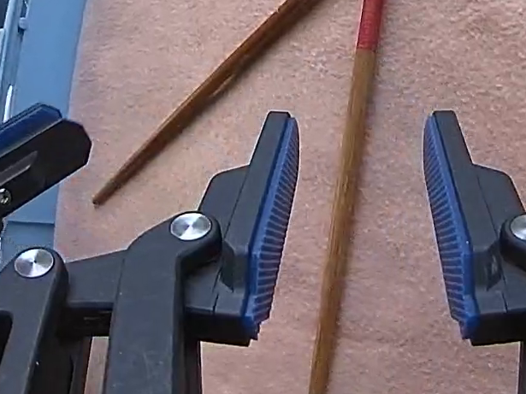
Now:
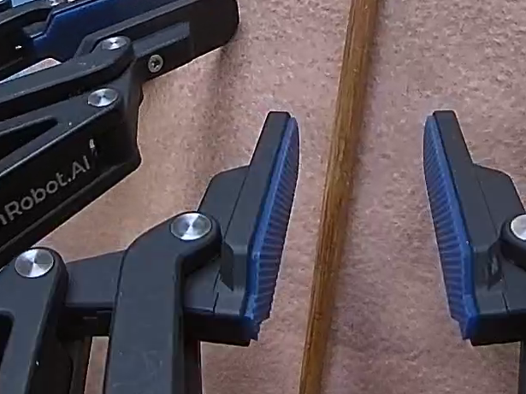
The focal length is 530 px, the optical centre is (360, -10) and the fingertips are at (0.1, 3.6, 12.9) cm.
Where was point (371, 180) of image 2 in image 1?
[368, 207]
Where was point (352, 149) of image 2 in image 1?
[354, 181]
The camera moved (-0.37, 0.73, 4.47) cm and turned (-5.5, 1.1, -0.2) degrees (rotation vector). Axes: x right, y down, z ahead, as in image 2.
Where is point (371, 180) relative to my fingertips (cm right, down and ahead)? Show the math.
Same point in image 1: (368, 207)
Lens distortion: too large to triangulate
Estimated depth ≈ 13.5 cm
Right of the camera ≈ 0.3 cm
Down from the camera ≈ 5.1 cm
From the fingertips = (right, down, depth) − fingertips = (0.3, 5.1, 13.5) − (0.1, 3.6, 12.9) = (0.2, 1.5, 0.6) cm
Between the fingers? maybe
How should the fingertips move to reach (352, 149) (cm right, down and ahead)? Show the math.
Same point in image 1: (354, 181)
Lens distortion: too large to triangulate
Estimated depth ≈ 13.8 cm
Right of the camera ≈ -0.2 cm
Down from the camera ≈ 4.3 cm
From the fingertips = (right, down, depth) − fingertips = (-0.2, 4.3, 13.8) − (0.1, 3.6, 12.9) = (-0.3, 0.7, 0.9) cm
Between the fingers? maybe
